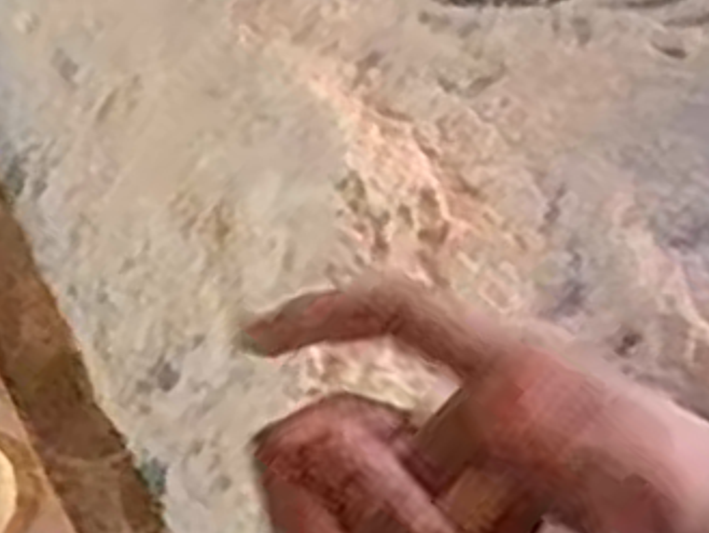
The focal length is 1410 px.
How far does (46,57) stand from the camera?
687mm

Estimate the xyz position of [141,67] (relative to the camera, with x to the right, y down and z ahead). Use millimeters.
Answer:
(-102, -94, 675)

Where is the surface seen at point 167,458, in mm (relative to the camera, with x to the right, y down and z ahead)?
(-82, 83, 606)

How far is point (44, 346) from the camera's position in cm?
63.1

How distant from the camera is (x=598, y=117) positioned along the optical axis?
663 millimetres

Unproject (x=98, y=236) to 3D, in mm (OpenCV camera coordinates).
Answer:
(-118, -14, 646)

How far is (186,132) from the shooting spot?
65.7 cm

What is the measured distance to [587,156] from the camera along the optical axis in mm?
655

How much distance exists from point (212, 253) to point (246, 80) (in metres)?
0.089

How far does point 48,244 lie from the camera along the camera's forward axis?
25.59 inches

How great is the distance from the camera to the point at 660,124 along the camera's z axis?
0.659 metres

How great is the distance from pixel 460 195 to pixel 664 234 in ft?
0.302

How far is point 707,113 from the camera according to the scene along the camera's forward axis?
0.660 m

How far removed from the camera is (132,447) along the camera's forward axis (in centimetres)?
61.0
